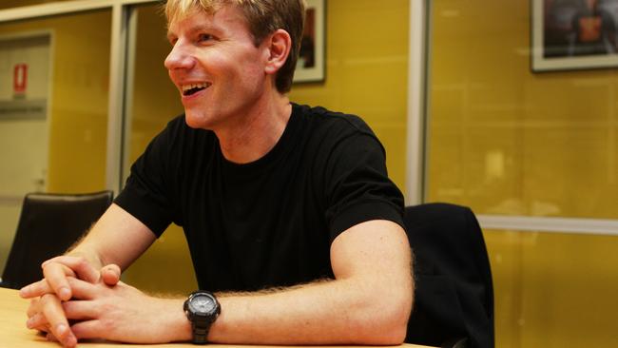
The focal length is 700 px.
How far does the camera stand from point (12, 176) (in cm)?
478

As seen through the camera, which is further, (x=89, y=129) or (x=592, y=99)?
(x=89, y=129)

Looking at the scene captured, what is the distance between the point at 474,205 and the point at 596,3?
1.04m

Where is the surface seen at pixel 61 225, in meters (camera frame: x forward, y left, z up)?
(2.64, 0.93, -0.19)

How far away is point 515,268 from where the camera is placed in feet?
10.6

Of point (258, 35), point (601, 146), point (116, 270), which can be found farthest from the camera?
point (601, 146)

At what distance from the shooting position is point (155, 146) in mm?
1853

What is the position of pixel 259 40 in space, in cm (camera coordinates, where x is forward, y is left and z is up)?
(165, 12, 31)

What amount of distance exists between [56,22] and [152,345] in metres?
3.92

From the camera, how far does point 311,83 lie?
370 cm

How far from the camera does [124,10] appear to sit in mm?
4211

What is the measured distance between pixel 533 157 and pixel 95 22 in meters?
2.79

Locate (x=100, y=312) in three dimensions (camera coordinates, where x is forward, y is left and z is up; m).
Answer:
(1.17, 0.35, -0.23)

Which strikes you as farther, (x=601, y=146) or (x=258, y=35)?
(x=601, y=146)

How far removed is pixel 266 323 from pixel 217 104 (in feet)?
1.99

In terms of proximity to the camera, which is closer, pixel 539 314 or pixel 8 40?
pixel 539 314

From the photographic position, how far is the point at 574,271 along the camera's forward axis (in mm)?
3098

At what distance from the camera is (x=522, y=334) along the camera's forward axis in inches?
126

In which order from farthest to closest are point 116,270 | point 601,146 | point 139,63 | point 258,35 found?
point 139,63 → point 601,146 → point 258,35 → point 116,270

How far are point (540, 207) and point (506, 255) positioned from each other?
0.88ft

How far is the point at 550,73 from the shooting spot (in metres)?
3.17

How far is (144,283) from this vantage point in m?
4.19

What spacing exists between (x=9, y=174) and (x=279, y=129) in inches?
145
